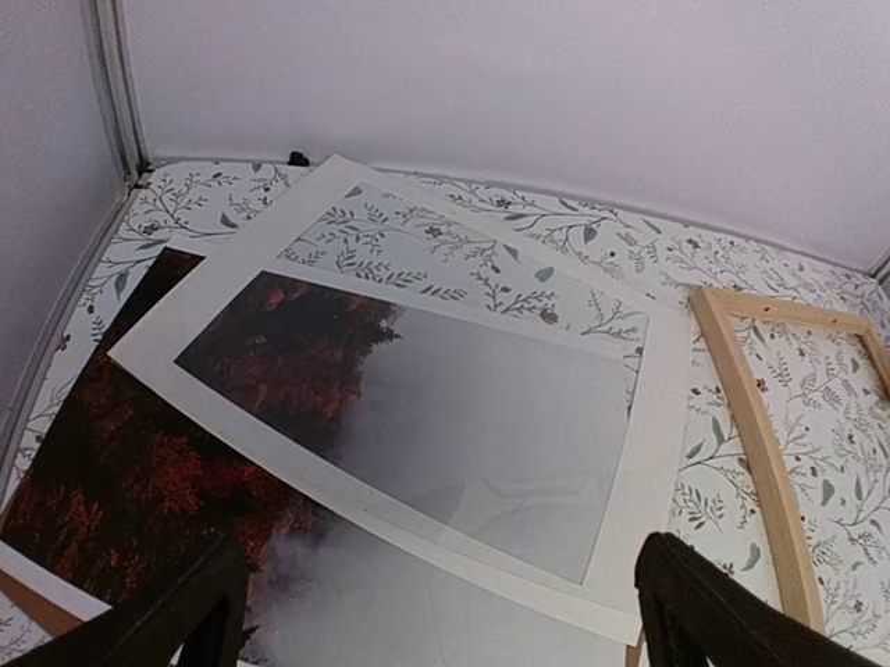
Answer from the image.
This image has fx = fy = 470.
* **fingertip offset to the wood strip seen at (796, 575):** right: 262 mm; down: 185 mm; forward: 83 mm
